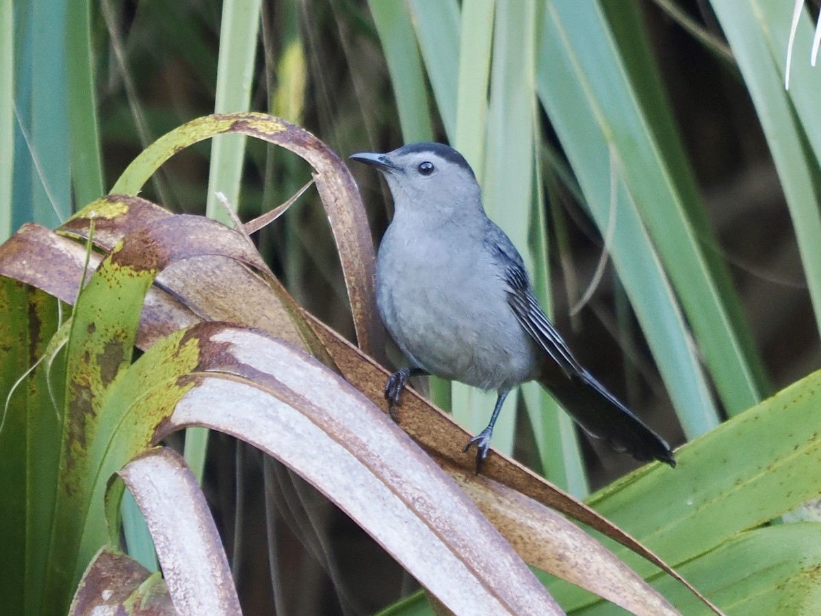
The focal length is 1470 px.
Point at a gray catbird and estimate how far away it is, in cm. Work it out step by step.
Location: (476, 303)
Endpoints: (360, 155), (668, 463)
Size in the image = sqrt((668 - 360)**2 + (463 - 155)**2) = 436 px
Real size ~ 19.5 cm
Depth = focal length * real size / size in the image = 1470 * 19.5 / 436 = 65.7 cm
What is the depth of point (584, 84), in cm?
54.8
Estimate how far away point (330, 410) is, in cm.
40.3
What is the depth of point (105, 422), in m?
0.445
